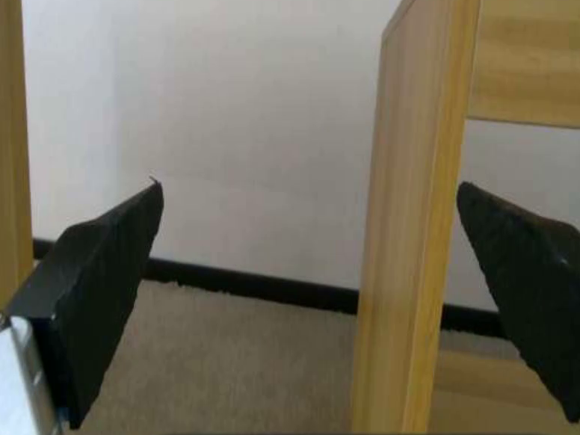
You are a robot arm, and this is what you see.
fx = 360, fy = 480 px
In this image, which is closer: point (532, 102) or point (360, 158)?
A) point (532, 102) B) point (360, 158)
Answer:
A
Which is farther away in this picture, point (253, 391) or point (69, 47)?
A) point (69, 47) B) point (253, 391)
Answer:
A
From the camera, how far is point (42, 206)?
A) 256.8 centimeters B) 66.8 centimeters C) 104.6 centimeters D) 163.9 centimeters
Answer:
C
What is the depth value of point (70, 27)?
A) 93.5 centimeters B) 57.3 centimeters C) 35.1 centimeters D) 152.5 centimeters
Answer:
A
